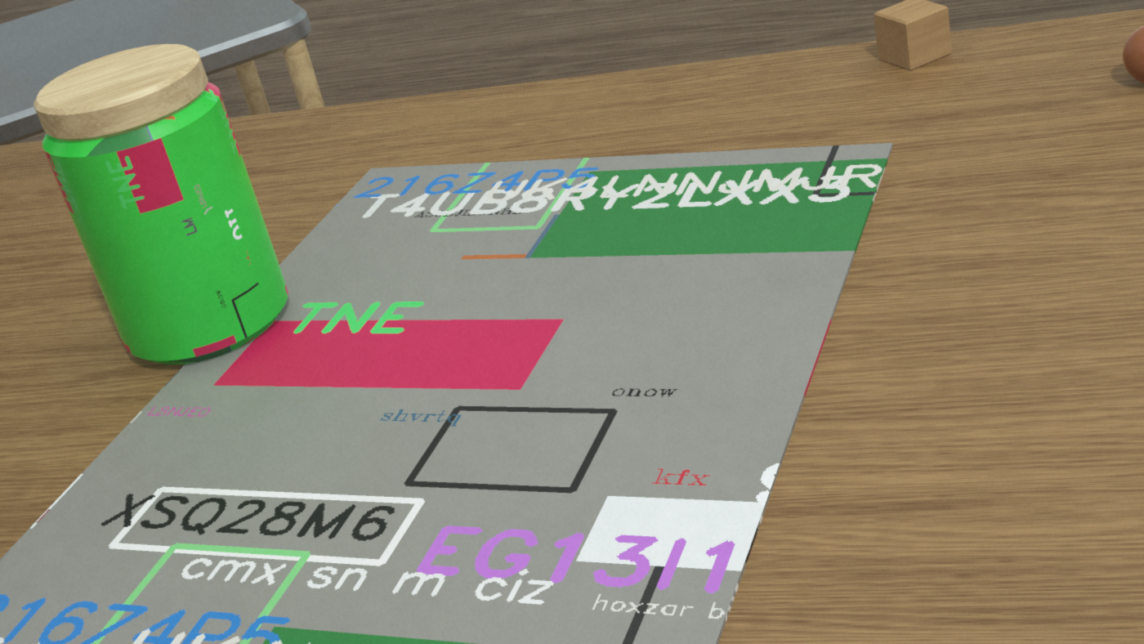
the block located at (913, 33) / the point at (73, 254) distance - 471 mm.
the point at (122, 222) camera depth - 648 mm.
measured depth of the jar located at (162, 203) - 646 mm.
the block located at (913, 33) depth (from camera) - 804 mm.
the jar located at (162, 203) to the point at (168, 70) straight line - 57 mm.
